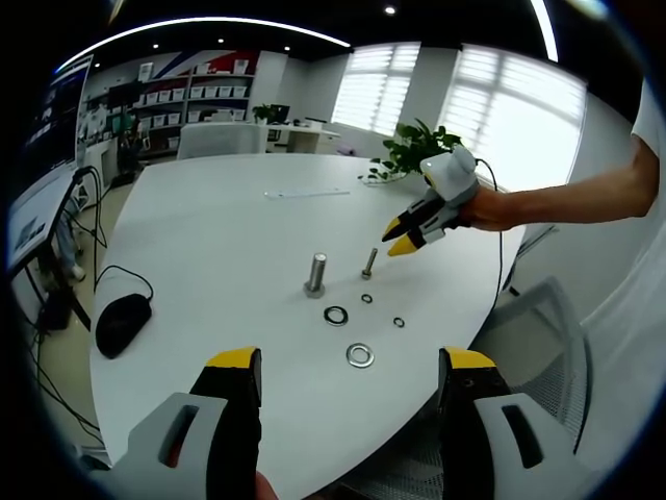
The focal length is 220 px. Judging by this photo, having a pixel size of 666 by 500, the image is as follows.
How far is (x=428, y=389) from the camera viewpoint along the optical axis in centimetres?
23.8

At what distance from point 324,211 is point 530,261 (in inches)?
92.18

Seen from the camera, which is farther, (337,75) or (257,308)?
(337,75)

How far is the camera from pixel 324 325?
292mm

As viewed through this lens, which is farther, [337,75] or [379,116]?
[337,75]

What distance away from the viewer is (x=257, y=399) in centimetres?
8.2

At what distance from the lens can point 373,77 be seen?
9.392 feet

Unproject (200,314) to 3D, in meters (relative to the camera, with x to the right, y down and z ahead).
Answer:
(-0.195, 0.079, 0.246)

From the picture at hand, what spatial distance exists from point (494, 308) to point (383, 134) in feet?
10.81

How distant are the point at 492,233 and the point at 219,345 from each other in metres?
1.13

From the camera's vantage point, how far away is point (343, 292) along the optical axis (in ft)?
1.16

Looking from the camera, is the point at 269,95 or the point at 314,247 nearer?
the point at 314,247

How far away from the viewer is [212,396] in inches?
2.38

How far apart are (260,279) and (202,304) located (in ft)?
0.34

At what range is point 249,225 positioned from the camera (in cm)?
44.6

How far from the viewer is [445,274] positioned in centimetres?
48.0

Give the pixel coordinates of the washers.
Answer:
[361, 355]

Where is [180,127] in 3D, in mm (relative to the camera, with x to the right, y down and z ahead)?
(-3007, -2348, 2700)
